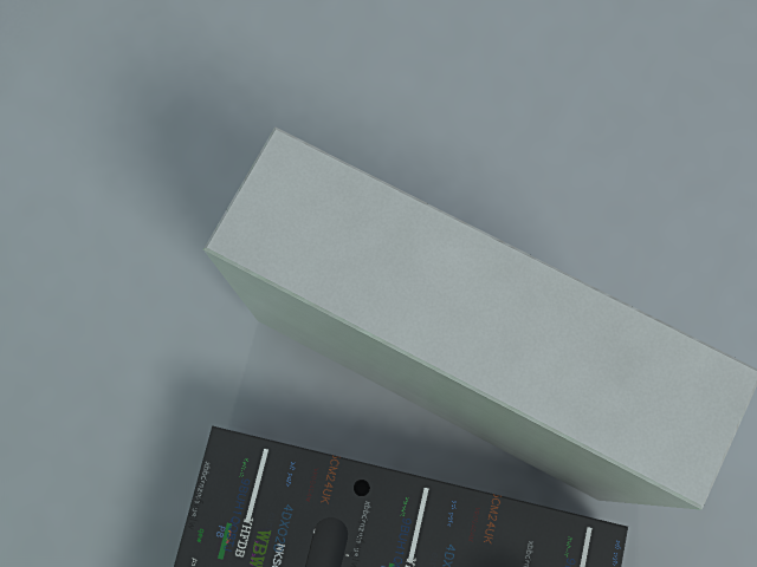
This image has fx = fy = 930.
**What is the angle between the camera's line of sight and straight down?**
12 deg

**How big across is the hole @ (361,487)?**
0.5 centimetres

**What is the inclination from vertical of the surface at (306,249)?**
90 deg

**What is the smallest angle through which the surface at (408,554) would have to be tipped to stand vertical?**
90 deg

